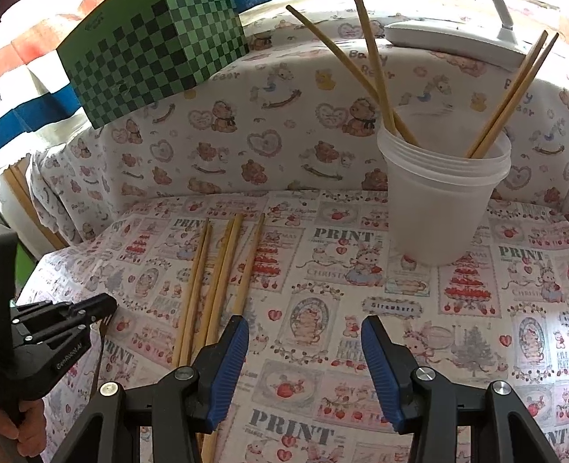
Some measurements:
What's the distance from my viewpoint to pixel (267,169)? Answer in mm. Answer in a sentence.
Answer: The distance from the camera to pixel (267,169) is 286 mm.
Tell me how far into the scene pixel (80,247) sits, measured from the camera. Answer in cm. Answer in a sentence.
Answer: Relative to the camera, pixel (80,247) sits at a depth of 40.6 cm.
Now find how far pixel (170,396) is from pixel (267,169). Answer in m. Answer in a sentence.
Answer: The segment joining pixel (267,169) and pixel (170,396) has a length of 0.252 m.
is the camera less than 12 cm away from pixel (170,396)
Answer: Yes
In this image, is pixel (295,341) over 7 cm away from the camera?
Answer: Yes
